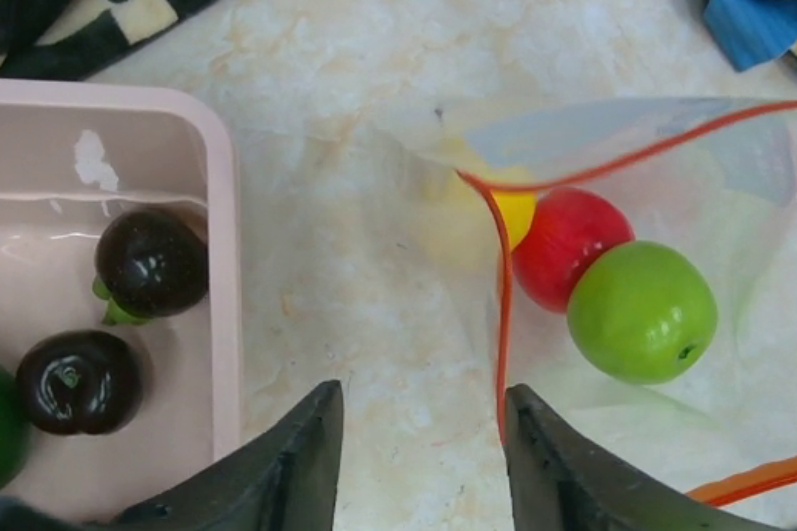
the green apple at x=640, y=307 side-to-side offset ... 98 millimeters right.
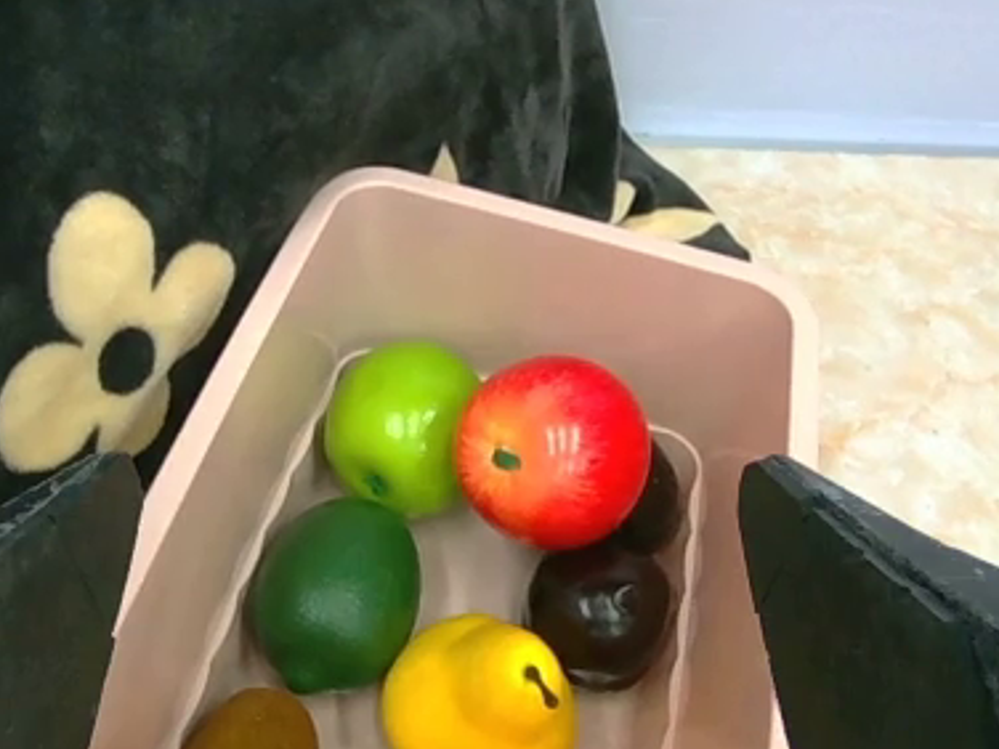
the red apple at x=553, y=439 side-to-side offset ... 44 millimeters right.
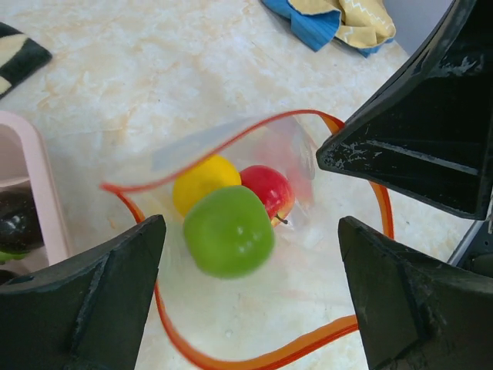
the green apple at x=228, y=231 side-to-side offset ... 18 millimeters left.
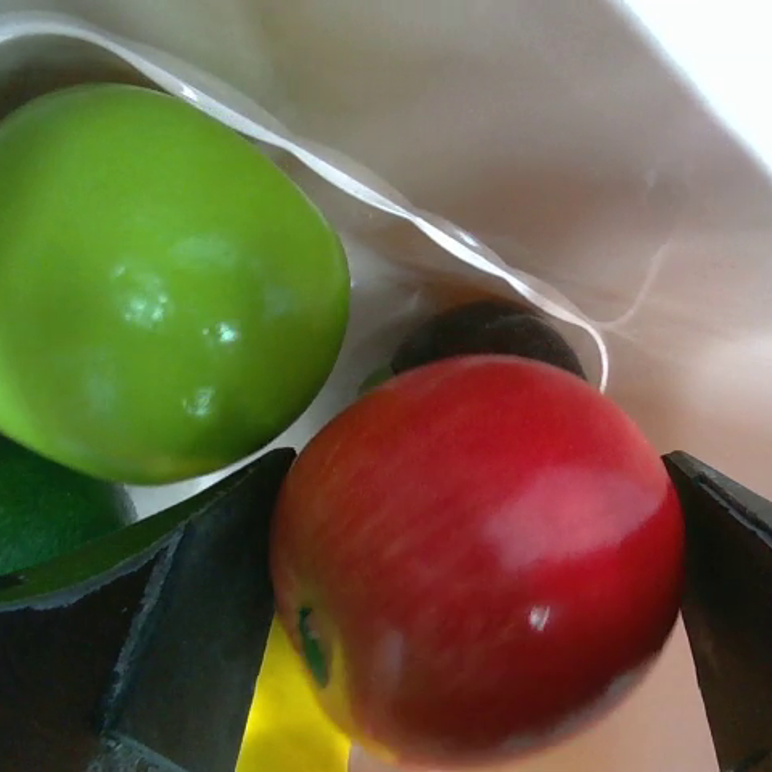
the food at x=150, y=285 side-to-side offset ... 54 millimeters left.
